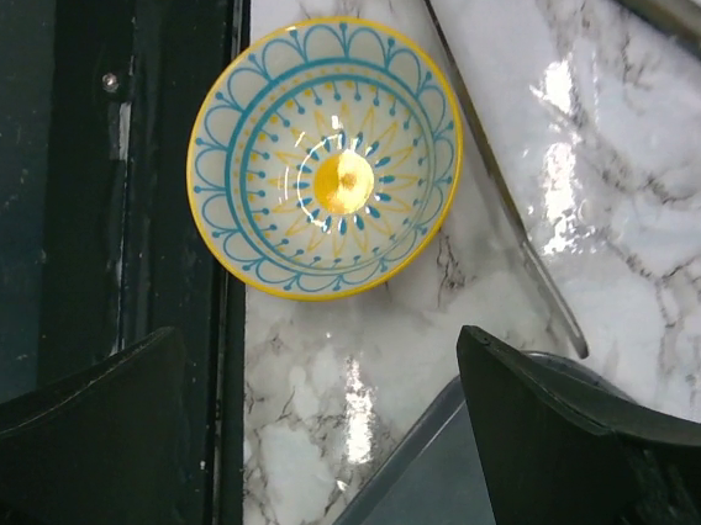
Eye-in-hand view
camera depth of the point at column 500, row 144: 23.7 cm
true distance the point at column 572, row 38 to the point at column 46, row 80: 31.6 cm
the point at column 46, row 80 depth (from camera): 31.4 cm
3D dist the point at column 500, row 144 to the point at column 668, row 171: 7.3 cm
